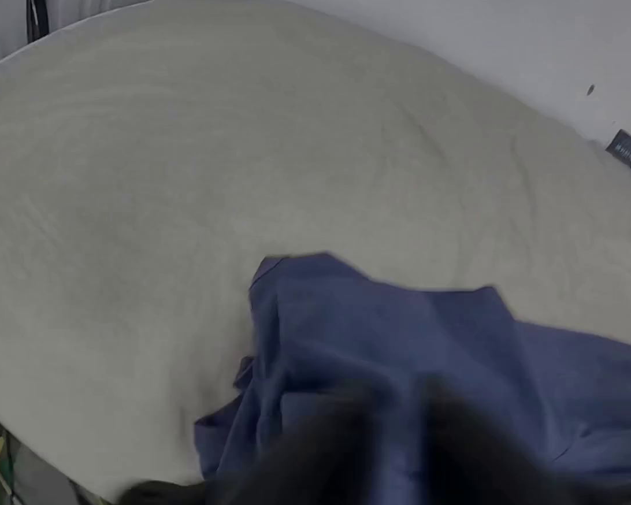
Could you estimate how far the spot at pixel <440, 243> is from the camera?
about 0.310 m
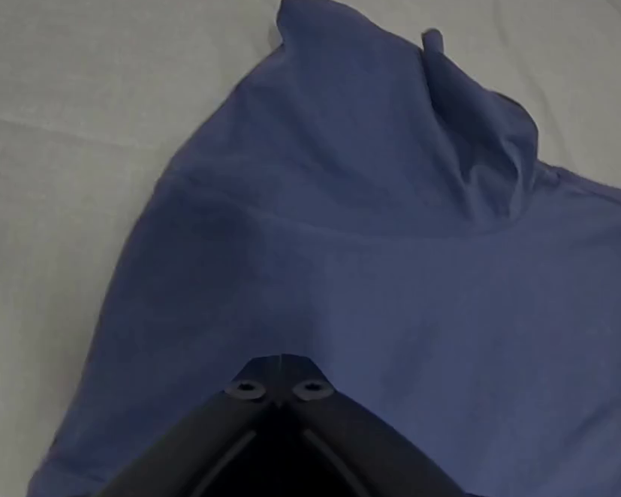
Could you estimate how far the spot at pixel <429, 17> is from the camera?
about 0.355 m
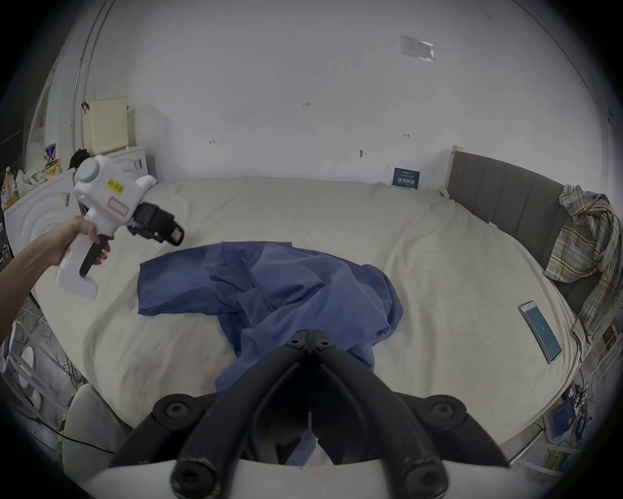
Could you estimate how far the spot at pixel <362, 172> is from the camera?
about 1.095 m
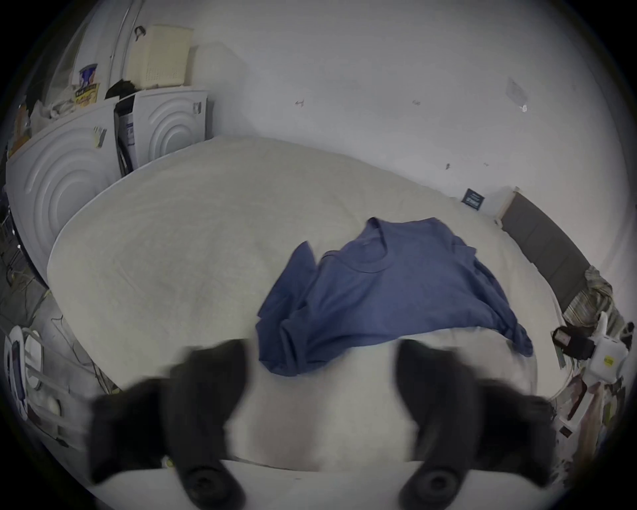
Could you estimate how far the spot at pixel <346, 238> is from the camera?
about 0.374 m
